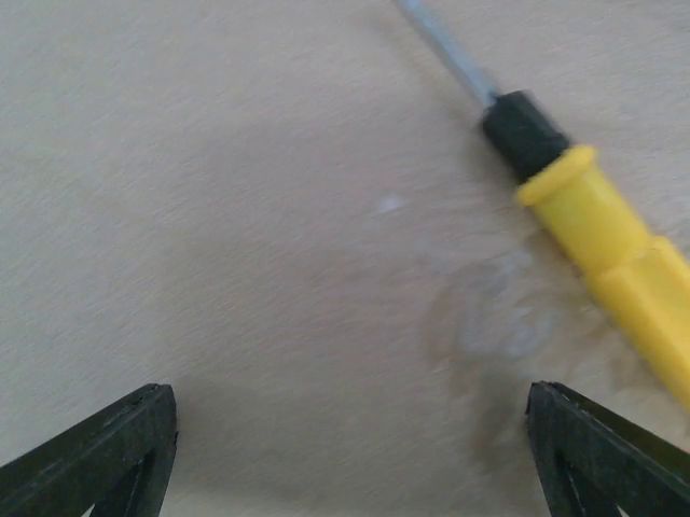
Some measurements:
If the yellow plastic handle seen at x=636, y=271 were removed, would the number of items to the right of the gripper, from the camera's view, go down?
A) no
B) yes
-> B
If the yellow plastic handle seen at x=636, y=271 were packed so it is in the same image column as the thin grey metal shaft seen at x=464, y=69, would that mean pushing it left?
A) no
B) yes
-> B
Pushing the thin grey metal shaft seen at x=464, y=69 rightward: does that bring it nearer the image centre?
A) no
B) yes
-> A
